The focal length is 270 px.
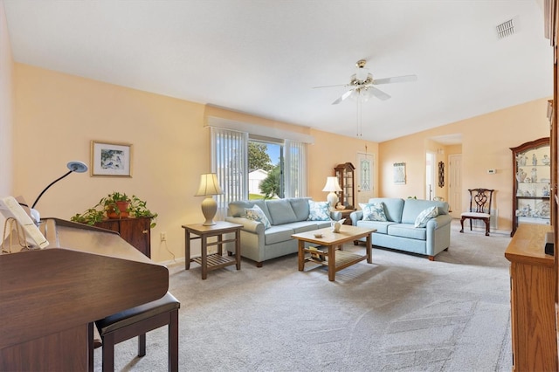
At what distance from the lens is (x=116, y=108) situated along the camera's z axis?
11.0ft

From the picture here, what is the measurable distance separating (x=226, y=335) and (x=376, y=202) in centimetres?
394

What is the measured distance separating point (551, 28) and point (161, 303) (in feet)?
8.05

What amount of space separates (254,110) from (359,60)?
6.40 feet

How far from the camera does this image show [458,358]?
1776 mm

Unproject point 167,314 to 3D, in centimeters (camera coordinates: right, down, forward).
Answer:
(-59, 68, 140)

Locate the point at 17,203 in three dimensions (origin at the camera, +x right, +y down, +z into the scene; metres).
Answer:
(-0.94, 0.06, 0.96)

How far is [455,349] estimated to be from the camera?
1868 mm

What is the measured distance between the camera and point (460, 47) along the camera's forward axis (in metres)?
3.28

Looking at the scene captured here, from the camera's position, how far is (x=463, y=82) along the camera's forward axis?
14.3 feet

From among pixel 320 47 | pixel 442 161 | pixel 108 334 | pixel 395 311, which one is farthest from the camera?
pixel 442 161

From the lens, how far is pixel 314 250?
358cm

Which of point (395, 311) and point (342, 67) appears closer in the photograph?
point (395, 311)

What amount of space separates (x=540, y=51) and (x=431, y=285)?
344 cm

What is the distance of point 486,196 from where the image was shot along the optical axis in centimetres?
629

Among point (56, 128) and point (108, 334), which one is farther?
point (56, 128)

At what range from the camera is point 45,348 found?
0.90 metres

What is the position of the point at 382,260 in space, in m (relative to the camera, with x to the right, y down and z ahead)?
(1.53, 1.11, 3.98)

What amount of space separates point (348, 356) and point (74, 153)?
3470mm

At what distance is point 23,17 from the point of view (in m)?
2.18

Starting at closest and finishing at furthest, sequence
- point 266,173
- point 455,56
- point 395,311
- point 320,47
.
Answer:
point 395,311 < point 320,47 < point 455,56 < point 266,173

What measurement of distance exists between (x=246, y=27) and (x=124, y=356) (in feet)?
9.34

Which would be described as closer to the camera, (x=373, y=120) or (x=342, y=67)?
(x=342, y=67)
